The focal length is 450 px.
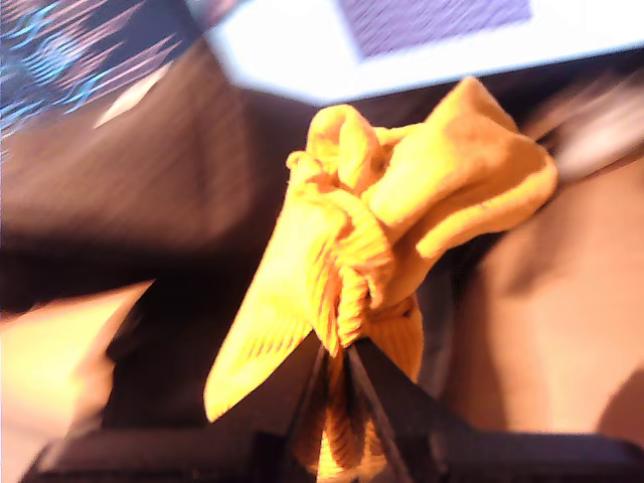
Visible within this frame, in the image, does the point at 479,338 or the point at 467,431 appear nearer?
the point at 467,431

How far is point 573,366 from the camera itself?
14.22 inches

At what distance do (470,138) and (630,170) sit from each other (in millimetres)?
443

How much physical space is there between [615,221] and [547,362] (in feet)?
0.542

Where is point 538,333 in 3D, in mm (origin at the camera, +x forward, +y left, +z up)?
(391, -180, -76)

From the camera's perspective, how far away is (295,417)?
82mm

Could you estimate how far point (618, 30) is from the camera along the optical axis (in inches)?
17.97

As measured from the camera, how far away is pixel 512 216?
0.422 feet

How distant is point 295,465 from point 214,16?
0.690 m

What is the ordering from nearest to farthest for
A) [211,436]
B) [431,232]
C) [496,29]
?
[211,436] → [431,232] → [496,29]

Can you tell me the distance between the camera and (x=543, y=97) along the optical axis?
602mm

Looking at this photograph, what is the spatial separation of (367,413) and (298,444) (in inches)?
0.63

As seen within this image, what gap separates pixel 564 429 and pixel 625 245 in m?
0.186

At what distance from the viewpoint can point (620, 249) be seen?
41.5cm

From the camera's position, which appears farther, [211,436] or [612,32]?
[612,32]

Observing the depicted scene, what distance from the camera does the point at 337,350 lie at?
115 millimetres

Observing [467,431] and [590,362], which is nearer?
[467,431]

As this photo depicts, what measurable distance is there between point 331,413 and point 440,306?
1.134 feet

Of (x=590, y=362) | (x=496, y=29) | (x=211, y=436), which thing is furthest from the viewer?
(x=496, y=29)

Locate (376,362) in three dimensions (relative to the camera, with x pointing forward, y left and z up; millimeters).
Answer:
(104, -11, -27)

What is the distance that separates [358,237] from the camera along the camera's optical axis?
115 mm

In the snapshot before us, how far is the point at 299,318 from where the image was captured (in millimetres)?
123

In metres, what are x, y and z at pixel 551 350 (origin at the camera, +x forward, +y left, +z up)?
(0.377, -0.184, -0.088)
